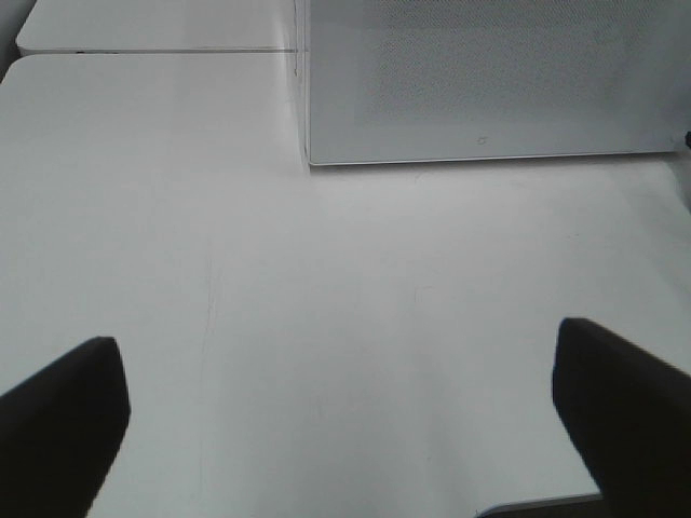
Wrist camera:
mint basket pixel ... not visible
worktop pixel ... (x=324, y=270)
